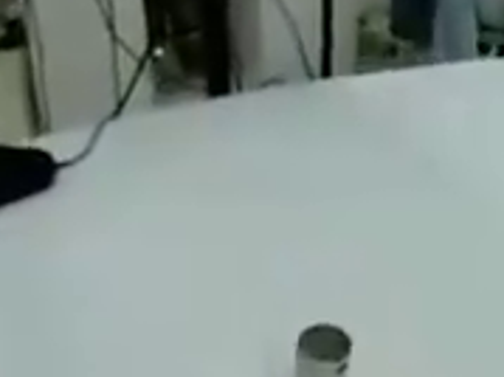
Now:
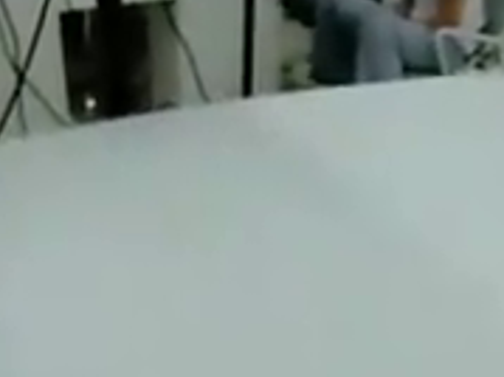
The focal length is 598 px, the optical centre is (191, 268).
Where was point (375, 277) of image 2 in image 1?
[478, 260]
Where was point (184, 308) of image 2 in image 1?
[318, 285]
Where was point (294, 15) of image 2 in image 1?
out of view
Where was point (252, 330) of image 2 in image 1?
[377, 307]
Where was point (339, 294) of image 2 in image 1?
[448, 275]
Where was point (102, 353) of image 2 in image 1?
[252, 325]
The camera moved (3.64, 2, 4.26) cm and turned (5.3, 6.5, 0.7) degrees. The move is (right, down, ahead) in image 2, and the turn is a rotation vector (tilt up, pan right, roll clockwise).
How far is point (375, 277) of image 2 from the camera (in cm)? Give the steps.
Same point in image 1: (478, 260)
Lens distortion: too large to triangulate
Estimated depth ≈ 30.4 cm
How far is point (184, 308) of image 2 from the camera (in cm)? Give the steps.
Same point in image 1: (318, 285)
Lens distortion: small
Without the rotation = (318, 285) rotated by (-5.3, -6.5, -0.7) degrees = (250, 339)
Shift in x = 250 − 184 = 66 px
Pixels from centre = 250 − 191 = 59 px
Depth = (focal length × move right − pixels from centre × move ahead) / shift = (598 × 3.64 − 59 × 4.26) / 66 = (2176.72 − 251.34) / 66 = 1925.38 / 66 = 29.2 cm
